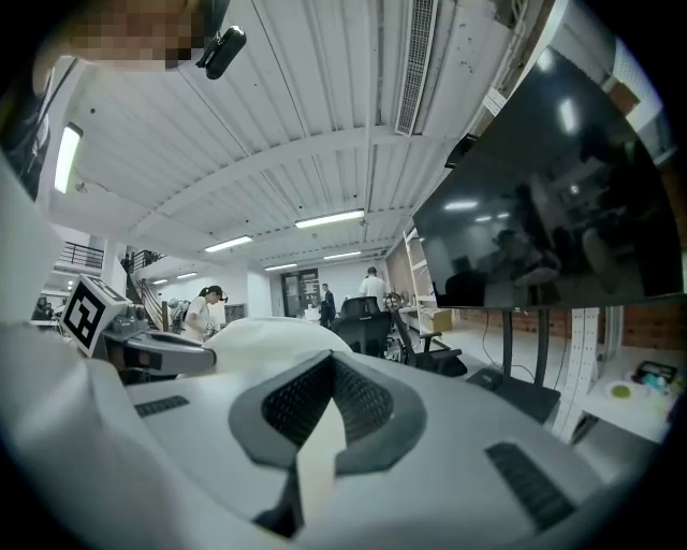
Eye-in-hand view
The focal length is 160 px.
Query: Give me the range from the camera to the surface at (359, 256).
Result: It's about 4.879 meters away.
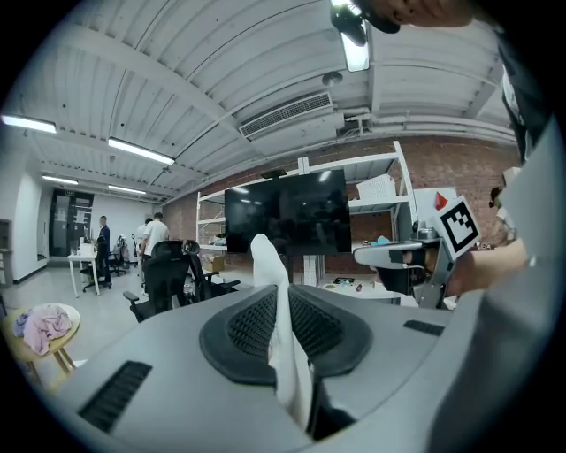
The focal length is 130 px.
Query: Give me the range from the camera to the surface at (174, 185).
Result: It's about 3.626 meters away.
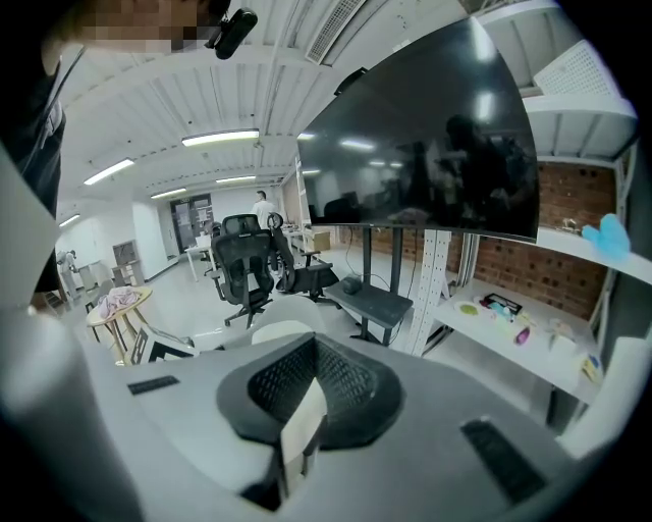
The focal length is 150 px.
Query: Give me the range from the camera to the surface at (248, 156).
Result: It's about 3.265 meters away.
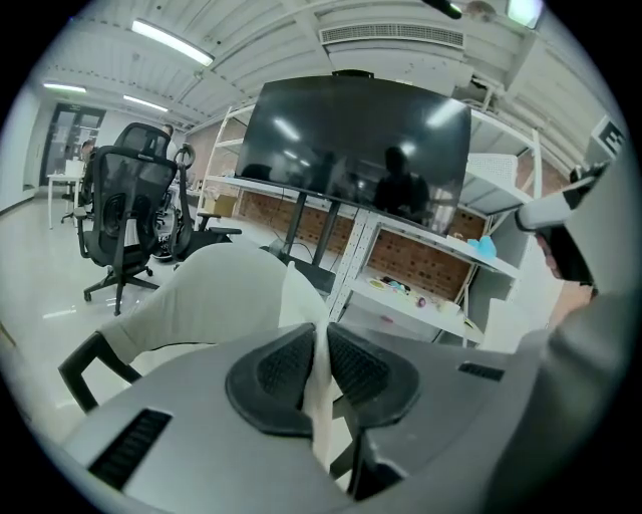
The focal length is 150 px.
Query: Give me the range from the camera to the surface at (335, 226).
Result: It's about 1.555 meters away.
